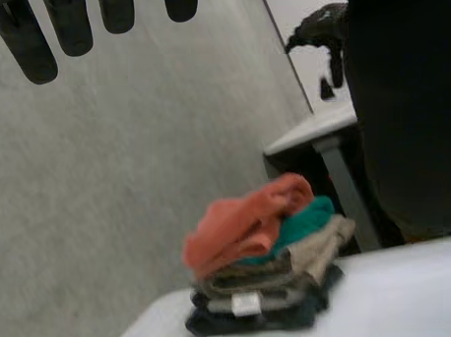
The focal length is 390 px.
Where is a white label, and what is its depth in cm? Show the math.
Pixel: (246, 304)
Endpoints: (231, 306), (259, 302)
Size in the image = √((259 − 231)² + (306 − 302)²) = 28 px
Real size ≈ 4.6 cm
Distance from the camera = focal length × real size ÷ size in the image = 390 × 4.6 ÷ 28 = 64.1 cm
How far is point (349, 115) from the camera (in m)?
1.632
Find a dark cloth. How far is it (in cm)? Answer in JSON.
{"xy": [203, 323], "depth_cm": 65.3}
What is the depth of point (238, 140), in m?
1.636
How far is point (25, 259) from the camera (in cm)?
73.4
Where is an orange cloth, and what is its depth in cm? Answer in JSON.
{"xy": [237, 228], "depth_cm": 61.6}
